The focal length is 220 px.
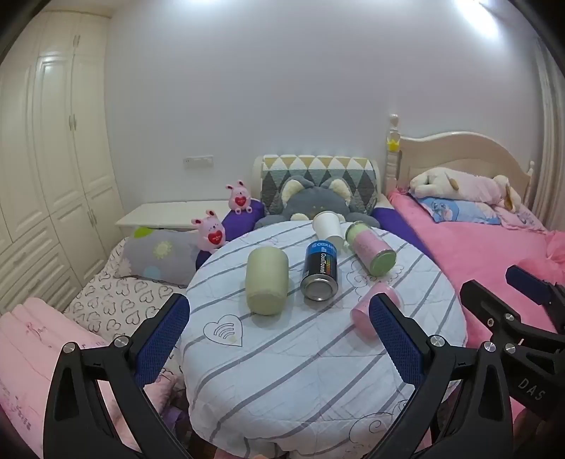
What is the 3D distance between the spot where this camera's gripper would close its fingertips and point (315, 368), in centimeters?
19.8

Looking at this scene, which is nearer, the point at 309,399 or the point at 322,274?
the point at 309,399

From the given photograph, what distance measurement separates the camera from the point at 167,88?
113.2 centimetres

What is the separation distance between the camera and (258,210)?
112.9cm

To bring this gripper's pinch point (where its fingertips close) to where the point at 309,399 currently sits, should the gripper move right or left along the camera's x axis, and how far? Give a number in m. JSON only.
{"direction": "right", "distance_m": 0.040}

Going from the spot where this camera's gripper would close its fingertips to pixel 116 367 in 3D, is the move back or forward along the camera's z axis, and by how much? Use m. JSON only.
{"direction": "back", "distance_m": 0.083}

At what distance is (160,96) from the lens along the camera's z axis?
1.164m

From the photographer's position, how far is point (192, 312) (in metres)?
0.344

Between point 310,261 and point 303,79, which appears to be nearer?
point 310,261

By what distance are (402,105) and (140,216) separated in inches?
77.14

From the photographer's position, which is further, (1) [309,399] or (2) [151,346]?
(1) [309,399]

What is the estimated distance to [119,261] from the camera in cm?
110.2

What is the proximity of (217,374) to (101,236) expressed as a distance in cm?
187.9

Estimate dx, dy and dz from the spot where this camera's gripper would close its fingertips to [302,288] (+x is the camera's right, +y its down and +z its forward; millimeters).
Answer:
(42, 62, 231)

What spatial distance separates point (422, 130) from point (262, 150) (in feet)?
3.495

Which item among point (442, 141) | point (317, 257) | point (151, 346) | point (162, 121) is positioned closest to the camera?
point (151, 346)

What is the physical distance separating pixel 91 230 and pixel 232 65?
1.654m

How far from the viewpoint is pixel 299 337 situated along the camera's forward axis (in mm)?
299

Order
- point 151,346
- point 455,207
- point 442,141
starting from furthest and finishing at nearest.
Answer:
point 442,141
point 455,207
point 151,346

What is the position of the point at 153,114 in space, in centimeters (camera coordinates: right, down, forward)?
(-91.6, -86.7, 123.8)

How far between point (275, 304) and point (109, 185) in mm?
1970

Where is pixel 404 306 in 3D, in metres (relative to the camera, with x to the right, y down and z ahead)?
(0.227, 0.133, 0.326)

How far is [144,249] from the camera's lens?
3.525 feet

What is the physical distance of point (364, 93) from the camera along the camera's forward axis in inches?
40.34

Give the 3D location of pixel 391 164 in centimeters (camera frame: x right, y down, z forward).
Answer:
(72.3, -43.2, 119.5)

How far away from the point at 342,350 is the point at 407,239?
0.704 m

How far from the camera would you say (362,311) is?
10.82 inches
